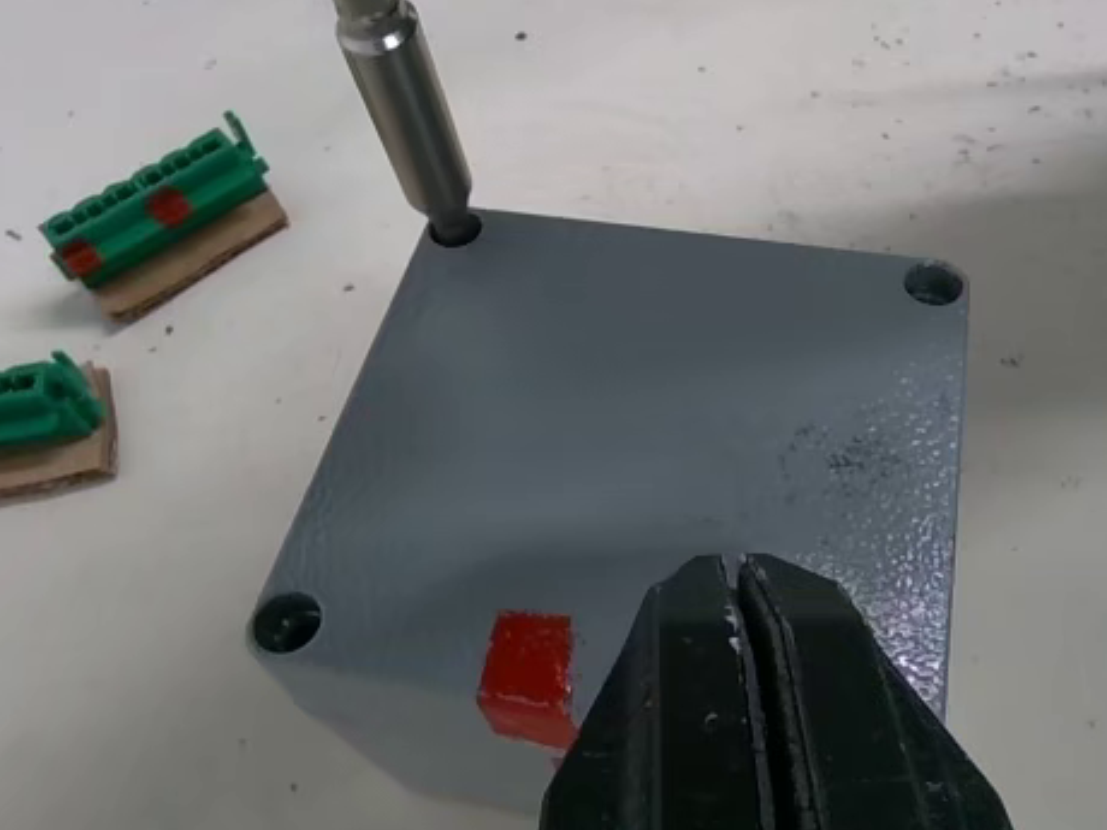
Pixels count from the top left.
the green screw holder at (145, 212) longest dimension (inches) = 2
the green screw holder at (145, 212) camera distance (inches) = 8
